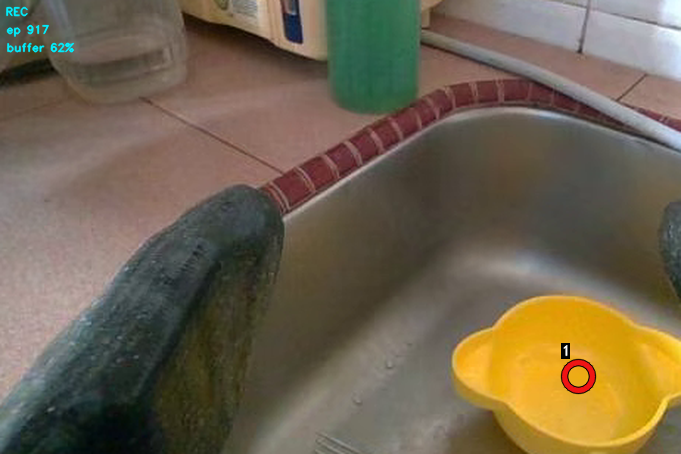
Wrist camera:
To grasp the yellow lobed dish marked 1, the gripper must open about 11 centimetres.
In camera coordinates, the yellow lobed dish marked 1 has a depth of 38 centimetres.
